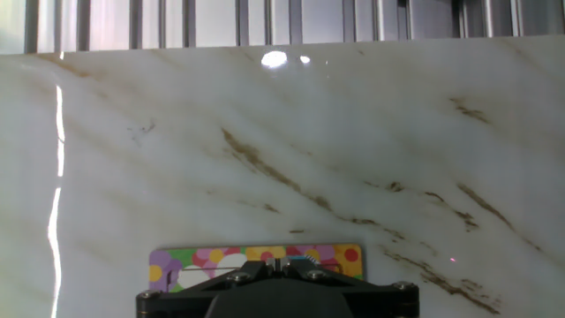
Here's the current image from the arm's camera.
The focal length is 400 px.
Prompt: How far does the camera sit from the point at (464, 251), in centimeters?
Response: ~27.9 centimeters

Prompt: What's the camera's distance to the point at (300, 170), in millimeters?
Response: ~286 millimeters

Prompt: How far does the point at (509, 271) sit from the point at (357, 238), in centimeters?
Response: ~10.7 centimeters

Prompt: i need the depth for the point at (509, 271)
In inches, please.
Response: ~10.9 inches

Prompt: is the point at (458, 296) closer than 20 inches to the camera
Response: Yes

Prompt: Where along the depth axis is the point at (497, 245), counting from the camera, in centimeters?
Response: ~27.9 centimeters

